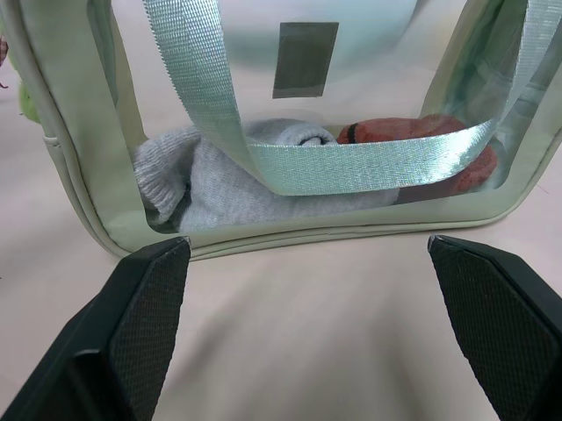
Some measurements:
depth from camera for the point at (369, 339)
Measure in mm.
approx. 155 mm
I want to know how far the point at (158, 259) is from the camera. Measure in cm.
approx. 7.8 cm
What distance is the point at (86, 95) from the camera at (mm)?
approx. 131 mm
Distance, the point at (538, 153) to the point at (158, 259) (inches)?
approx. 8.3 in
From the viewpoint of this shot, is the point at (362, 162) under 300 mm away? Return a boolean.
true
